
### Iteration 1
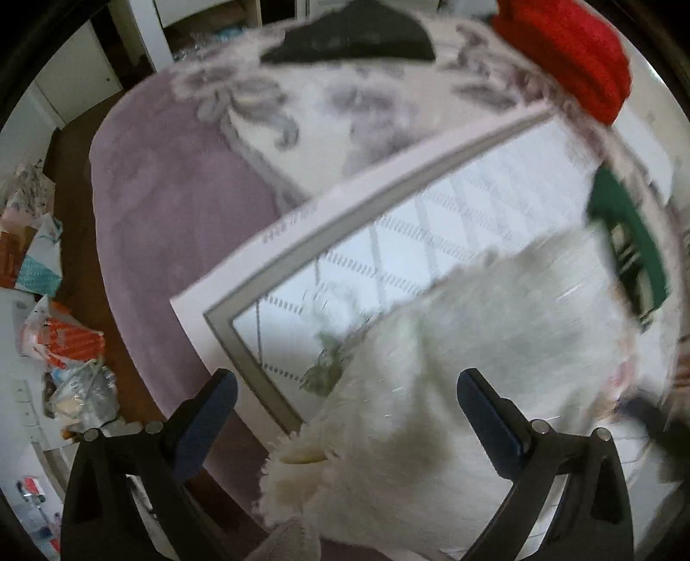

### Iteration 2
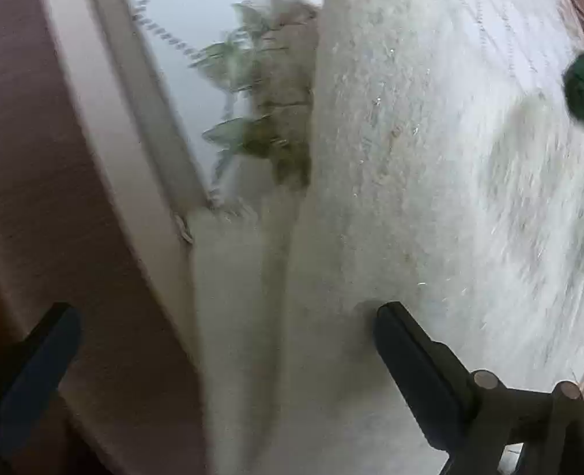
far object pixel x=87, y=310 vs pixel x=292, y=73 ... Pixel x=292, y=73
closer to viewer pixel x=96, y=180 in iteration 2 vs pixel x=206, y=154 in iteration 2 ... Pixel x=96, y=180 in iteration 2
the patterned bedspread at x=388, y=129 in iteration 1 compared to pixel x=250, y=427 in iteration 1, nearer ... Pixel x=250, y=427 in iteration 1
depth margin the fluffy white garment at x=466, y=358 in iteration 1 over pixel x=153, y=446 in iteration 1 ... 167 millimeters
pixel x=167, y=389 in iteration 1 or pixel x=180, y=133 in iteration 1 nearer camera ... Pixel x=167, y=389 in iteration 1
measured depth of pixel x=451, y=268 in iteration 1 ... 244 millimeters
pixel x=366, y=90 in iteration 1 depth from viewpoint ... 300 millimeters
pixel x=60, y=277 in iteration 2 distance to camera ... 141 millimeters
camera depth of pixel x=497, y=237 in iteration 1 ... 260 millimeters
